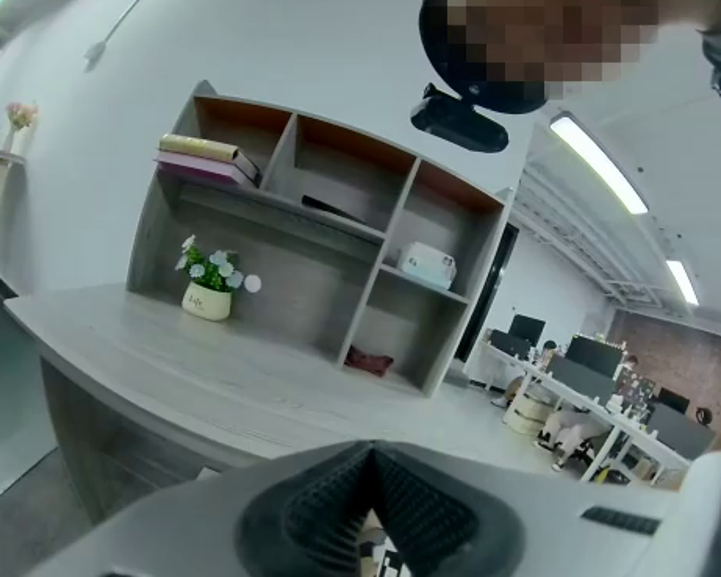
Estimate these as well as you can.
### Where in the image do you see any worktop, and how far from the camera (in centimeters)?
[166, 352], 32 cm

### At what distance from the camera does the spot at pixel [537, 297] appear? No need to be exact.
Roughly 333 cm.

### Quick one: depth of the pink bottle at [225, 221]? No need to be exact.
There isn't a pink bottle in this view.

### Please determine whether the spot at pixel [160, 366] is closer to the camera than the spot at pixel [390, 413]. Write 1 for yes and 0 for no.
1

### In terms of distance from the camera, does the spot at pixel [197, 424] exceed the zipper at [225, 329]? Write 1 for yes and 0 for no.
The camera can't see the zipper from here.

